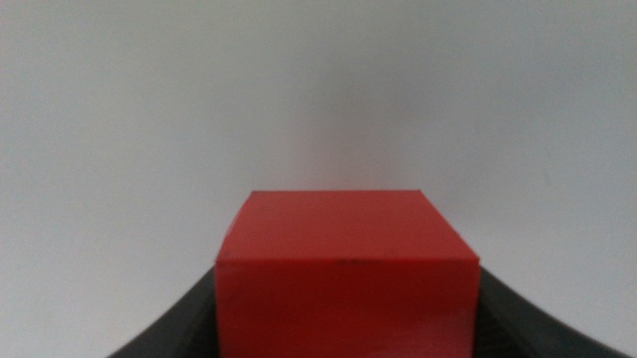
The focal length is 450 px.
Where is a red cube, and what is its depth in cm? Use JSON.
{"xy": [348, 269], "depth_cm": 9.0}
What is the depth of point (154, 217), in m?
0.17
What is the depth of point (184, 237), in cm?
17.6
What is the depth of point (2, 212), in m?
0.17
